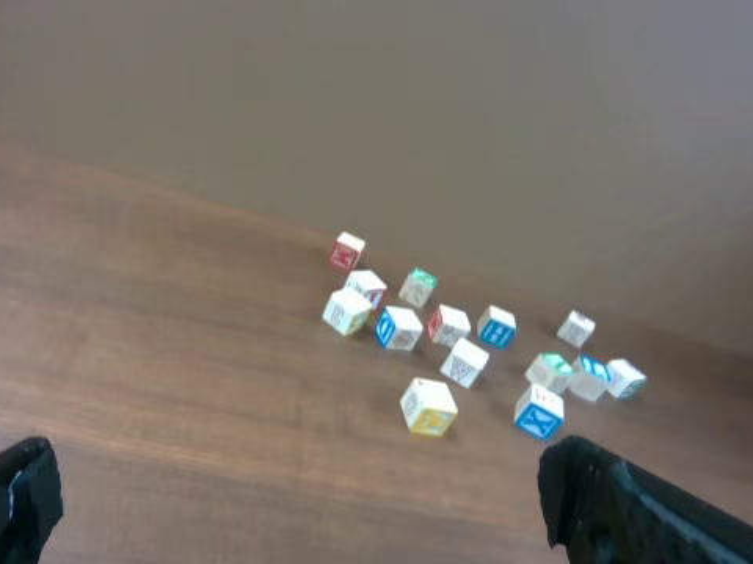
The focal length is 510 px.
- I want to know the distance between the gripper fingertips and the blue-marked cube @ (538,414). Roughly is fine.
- I estimate 40 centimetres.
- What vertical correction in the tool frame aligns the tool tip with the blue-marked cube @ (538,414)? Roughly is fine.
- You'd move 22 centimetres down.
